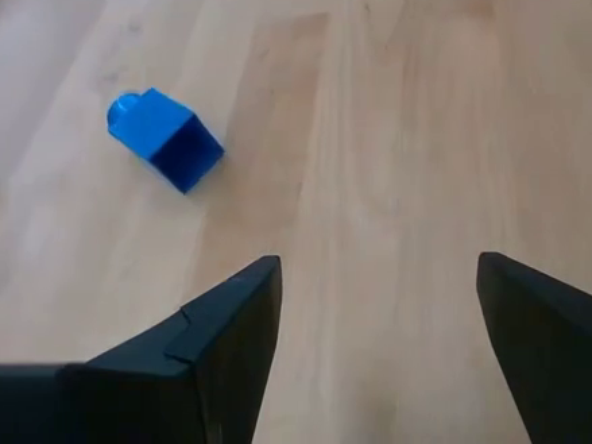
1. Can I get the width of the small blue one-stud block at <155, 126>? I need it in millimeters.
roughly 31 millimeters
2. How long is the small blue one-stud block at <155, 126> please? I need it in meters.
roughly 0.060 meters
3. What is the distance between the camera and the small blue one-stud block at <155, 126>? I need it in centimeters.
roughly 20.5 centimeters
